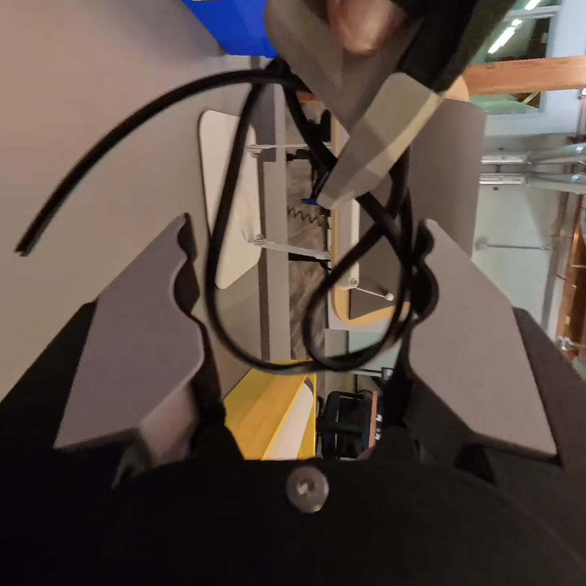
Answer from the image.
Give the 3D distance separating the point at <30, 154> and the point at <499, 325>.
Approx. 0.265 m.
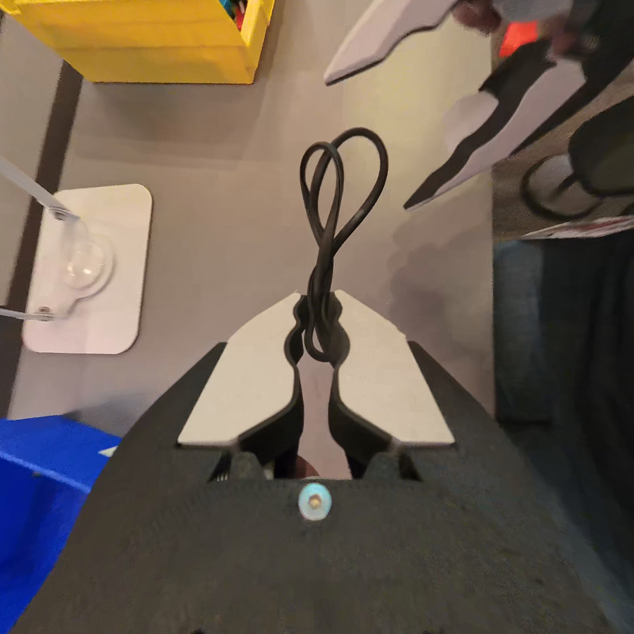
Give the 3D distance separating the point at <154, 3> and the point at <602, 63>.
Approx. 0.388 m.
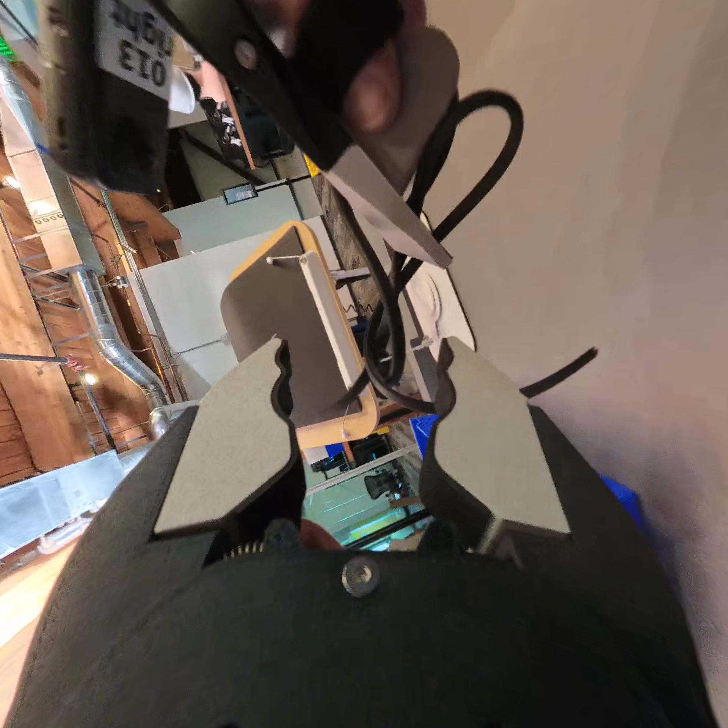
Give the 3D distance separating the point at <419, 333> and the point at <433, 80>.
Approx. 0.511 m.
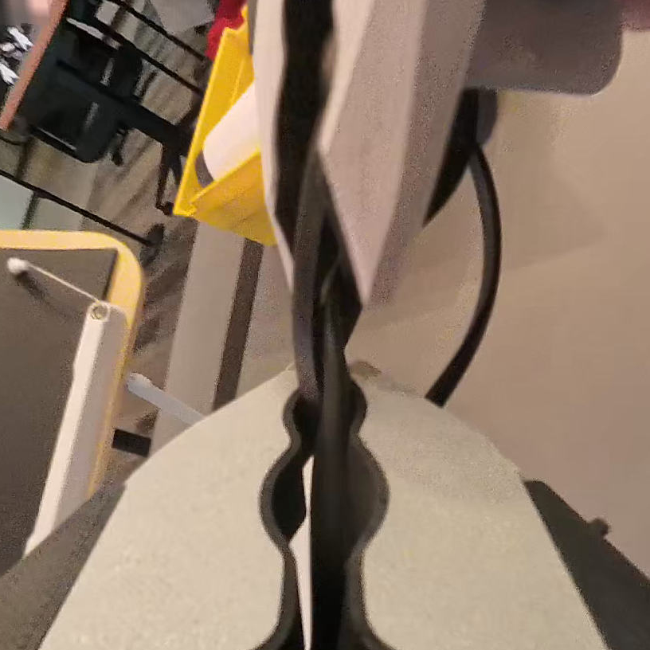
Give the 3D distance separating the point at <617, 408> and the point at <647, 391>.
Approx. 0.015 m.
